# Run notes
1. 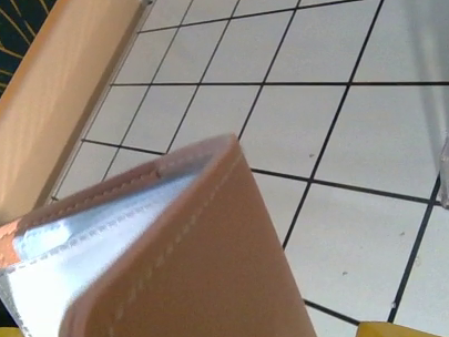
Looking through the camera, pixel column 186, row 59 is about 0.595 m away.
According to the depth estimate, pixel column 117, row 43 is 0.789 m from the camera.
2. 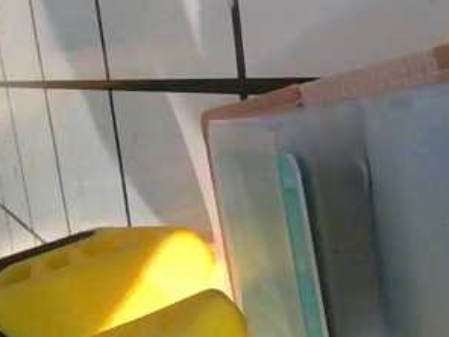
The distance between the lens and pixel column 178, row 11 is 0.173 m.
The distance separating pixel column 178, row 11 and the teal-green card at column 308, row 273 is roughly 0.090 m.
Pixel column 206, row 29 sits 0.161 m from the camera.
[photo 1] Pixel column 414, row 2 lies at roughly 0.421 m from the camera.
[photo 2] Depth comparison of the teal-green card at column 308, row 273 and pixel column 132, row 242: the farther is pixel column 132, row 242.
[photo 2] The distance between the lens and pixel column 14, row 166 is 0.444 m.
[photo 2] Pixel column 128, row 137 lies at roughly 0.229 m from the camera.
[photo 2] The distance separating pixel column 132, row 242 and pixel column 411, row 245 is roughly 0.099 m.
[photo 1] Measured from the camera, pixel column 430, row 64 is 0.382 m away.
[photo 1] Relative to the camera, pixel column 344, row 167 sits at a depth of 0.382 m.
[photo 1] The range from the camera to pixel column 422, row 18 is 0.408 m.
